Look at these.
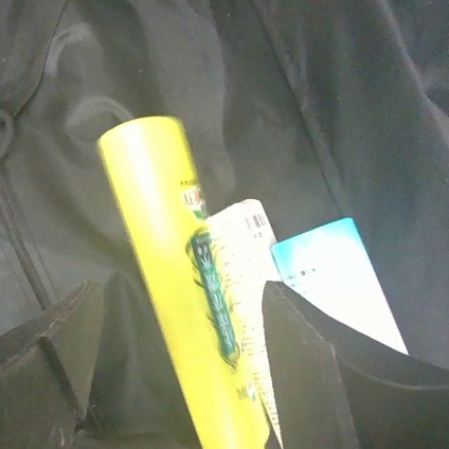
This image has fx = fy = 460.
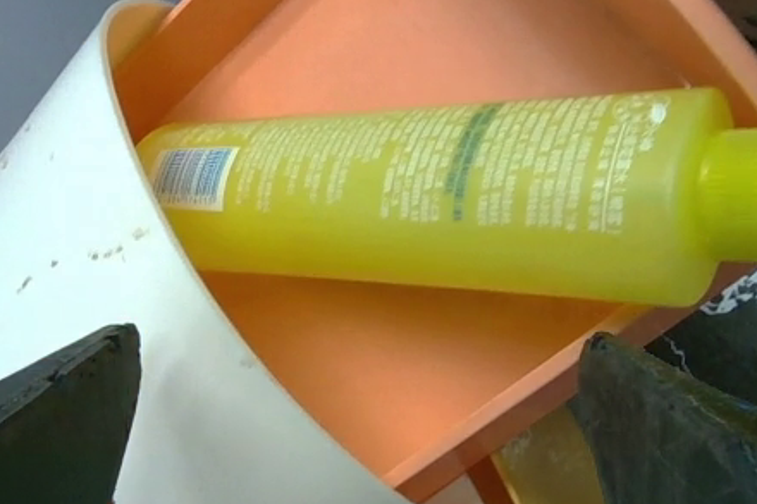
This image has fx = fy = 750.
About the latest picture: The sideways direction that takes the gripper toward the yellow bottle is right.
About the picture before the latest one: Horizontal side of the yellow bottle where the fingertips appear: right
